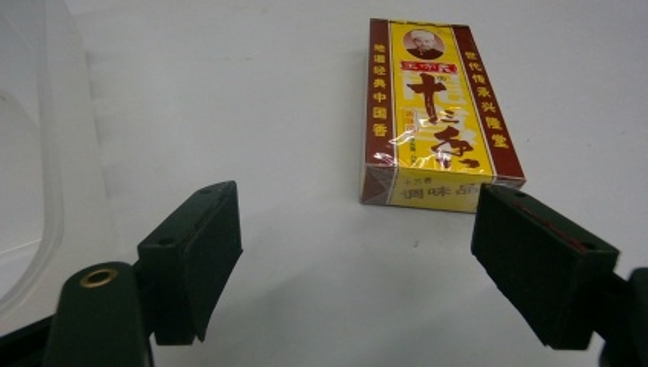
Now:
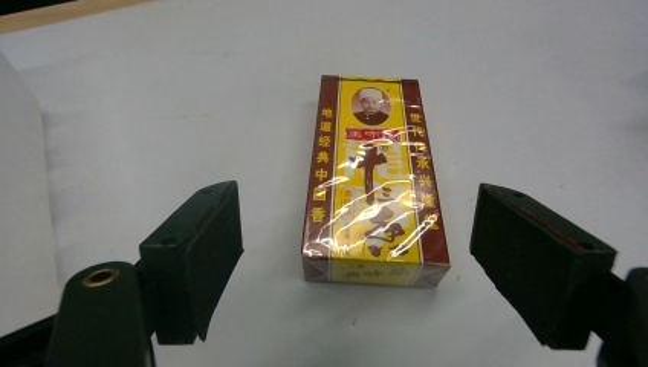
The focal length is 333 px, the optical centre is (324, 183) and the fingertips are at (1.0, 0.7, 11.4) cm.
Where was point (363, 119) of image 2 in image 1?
[417, 54]
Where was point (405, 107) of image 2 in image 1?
[459, 47]
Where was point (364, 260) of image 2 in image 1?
[433, 171]
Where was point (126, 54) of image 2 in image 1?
[166, 6]
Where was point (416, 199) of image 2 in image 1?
[481, 121]
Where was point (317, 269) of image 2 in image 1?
[379, 184]
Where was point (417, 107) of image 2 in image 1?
[472, 47]
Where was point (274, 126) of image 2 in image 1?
[319, 70]
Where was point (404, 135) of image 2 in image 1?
[461, 68]
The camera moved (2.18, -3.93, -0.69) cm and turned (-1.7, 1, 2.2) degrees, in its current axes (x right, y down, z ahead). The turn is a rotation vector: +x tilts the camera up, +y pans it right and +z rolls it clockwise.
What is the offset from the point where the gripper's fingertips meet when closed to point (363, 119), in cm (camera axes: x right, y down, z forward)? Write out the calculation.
Same point in image 1: (417, 54)
Lens distortion: small
With the camera's turn undone = (417, 54) rotated by (1.7, -1, -2.2) degrees = (407, 40)
Shift in y = 40 − 119 = -79 px
Pixels from centre = 40 − 183 = -143 px
Depth = (focal length × move down − pixels from centre × move ahead) ÷ shift = (333 × (-3.93) − (-143) × (-0.69)) ÷ (-79) = (-1308.69 − 98.67) ÷ (-79) = -1407.36 ÷ (-79) = 17.8 cm
Right of the camera = (x − centre x) × depth ÷ focal length = (363 − 324) × 17.8 ÷ 333 = 2.1 cm
Down from the camera = (y − centre y) × depth ÷ focal length = (119 − 183) × 17.8 ÷ 333 = -3.4 cm
Offset = (right, down, depth) − fingertips = (2.1, -3.4, 17.8) − (1.0, 0.7, 11.4) = (1.1, -4.1, 6.4) cm
Is that point where the fingertips would close? no
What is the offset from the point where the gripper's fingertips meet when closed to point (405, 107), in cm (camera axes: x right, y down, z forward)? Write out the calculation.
Same point in image 1: (459, 47)
Lens distortion: small
With the camera's turn undone = (459, 47) rotated by (1.7, -1, -2.2) degrees = (448, 31)
Shift in y = 31 − 107 = -76 px
Pixels from centre = 31 − 183 = -152 px
Depth = (focal length × move down − pixels from centre × move ahead) ÷ shift = (333 × (-3.93) − (-152) × (-0.69)) ÷ (-76) = (-1308.69 − 104.88) ÷ (-76) = -1413.57 ÷ (-76) = 18.6 cm
Right of the camera = (x − centre x) × depth ÷ focal length = (405 − 324) × 18.6 ÷ 333 = 4.5 cm
Down from the camera = (y − centre y) × depth ÷ focal length = (107 − 183) × 18.6 ÷ 333 = -4.2 cm
Offset = (right, down, depth) − fingertips = (4.5, -4.2, 18.6) − (1.0, 0.7, 11.4) = (3.5, -4.9, 7.2) cm
Is that point where the fingertips would close? no
